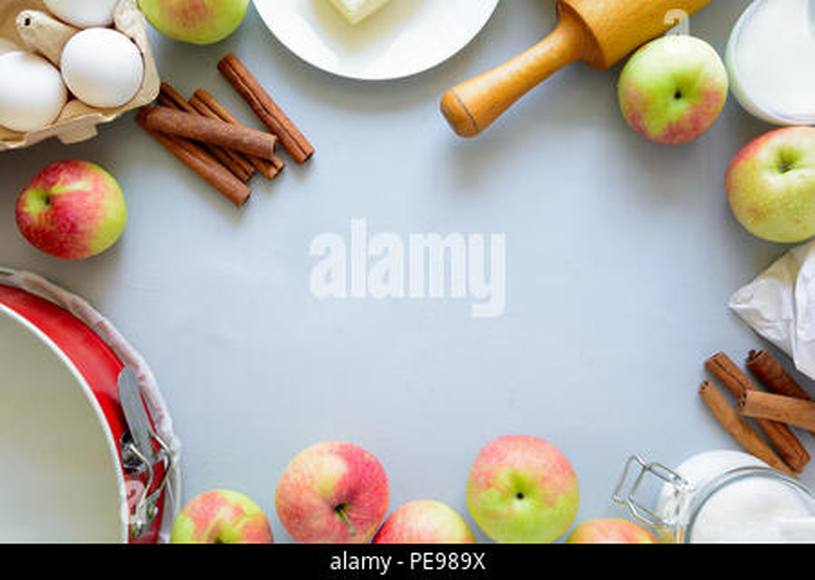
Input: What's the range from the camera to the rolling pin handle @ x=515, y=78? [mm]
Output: about 656 mm
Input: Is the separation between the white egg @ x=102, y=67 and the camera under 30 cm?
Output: no
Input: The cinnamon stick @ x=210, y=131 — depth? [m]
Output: about 0.664 m
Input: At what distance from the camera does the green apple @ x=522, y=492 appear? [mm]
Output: about 633 mm
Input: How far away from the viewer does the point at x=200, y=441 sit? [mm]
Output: about 677 mm
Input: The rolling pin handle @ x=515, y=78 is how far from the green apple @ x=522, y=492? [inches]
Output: about 9.8 in
